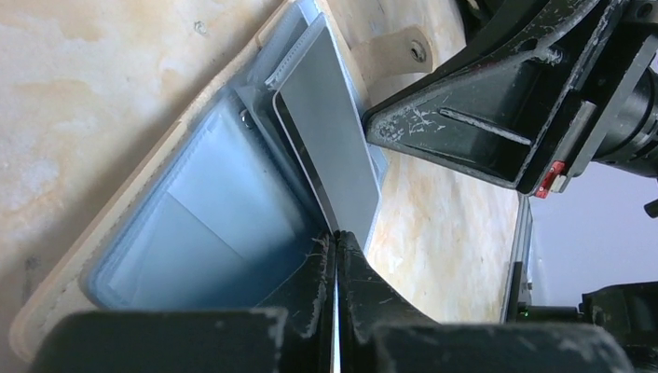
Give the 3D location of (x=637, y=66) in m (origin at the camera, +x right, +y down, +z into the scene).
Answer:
(0.133, -0.052, 0.170)

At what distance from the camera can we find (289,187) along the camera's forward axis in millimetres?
149

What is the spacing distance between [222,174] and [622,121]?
0.640 feet

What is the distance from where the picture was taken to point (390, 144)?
0.183 meters

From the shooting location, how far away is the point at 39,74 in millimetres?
83

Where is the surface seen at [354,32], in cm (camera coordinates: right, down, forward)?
(1.3, -8.0, 20.8)

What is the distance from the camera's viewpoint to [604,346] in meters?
0.032

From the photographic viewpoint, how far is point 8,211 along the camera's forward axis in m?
0.076

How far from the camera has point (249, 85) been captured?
13.5 cm

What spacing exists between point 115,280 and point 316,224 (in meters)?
0.081

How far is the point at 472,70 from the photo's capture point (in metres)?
0.177

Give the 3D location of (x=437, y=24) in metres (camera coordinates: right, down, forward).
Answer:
(0.095, -0.141, 0.348)

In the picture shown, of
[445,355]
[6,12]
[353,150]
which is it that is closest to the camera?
[445,355]

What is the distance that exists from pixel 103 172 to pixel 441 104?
5.49 inches

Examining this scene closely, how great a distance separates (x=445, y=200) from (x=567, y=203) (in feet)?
1.673

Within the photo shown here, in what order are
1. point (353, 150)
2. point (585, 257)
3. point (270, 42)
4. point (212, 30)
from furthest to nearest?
point (585, 257)
point (353, 150)
point (270, 42)
point (212, 30)

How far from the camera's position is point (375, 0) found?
236 millimetres

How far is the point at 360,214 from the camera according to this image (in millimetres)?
177

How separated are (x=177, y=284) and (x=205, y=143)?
0.132 feet

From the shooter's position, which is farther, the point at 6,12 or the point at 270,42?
the point at 270,42

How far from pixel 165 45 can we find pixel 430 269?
210 mm

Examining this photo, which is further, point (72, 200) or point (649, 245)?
point (649, 245)

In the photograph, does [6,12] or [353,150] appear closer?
[6,12]
